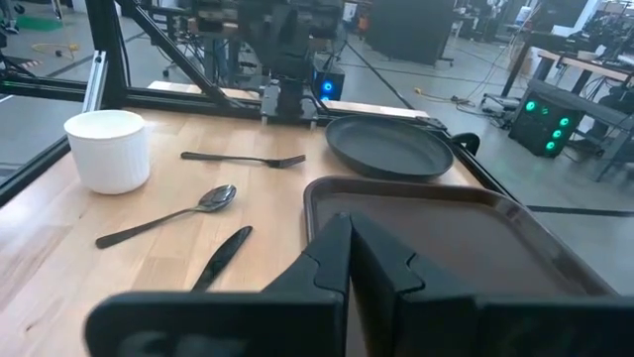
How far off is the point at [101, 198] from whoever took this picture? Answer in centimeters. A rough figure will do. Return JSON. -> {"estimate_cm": 42}
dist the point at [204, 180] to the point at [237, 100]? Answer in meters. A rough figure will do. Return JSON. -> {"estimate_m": 0.31}
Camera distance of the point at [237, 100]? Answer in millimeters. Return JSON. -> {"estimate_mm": 740}
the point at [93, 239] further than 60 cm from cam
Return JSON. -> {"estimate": false}
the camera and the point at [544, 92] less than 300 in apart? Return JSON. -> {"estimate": true}
